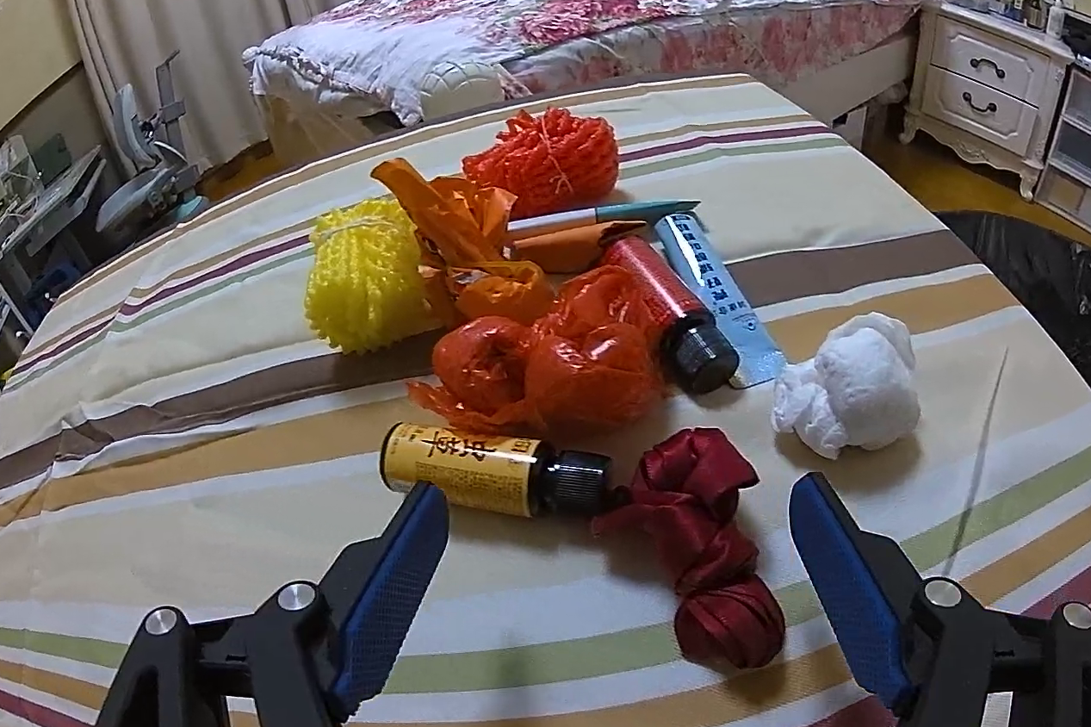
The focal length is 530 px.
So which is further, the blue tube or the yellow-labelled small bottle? The blue tube
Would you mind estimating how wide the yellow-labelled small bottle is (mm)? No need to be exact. 23 mm
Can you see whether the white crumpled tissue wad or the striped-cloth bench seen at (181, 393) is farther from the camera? The striped-cloth bench
